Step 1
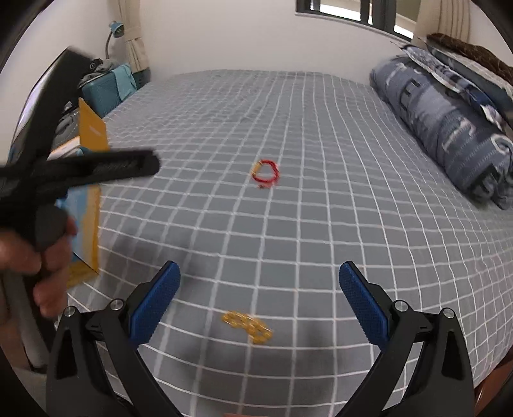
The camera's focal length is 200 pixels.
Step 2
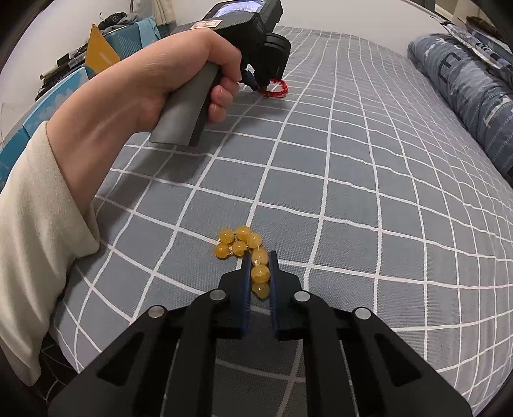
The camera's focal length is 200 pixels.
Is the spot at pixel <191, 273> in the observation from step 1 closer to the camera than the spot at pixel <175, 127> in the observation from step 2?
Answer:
no
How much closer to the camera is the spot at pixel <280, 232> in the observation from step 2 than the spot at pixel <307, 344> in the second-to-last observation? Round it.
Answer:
5 cm
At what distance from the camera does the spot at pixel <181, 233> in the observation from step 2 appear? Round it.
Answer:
about 13 cm
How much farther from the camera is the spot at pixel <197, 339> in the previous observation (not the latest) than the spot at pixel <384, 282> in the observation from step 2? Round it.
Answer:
7 cm
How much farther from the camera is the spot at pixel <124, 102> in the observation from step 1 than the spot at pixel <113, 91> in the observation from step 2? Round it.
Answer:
72 cm
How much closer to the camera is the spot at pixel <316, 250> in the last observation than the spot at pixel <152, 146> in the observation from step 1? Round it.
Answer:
35 cm
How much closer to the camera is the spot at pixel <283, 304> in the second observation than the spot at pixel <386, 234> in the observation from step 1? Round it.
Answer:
21 cm
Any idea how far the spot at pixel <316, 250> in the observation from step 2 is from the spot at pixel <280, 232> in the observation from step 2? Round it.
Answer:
about 3 cm
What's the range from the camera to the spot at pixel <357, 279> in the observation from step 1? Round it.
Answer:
about 9 cm
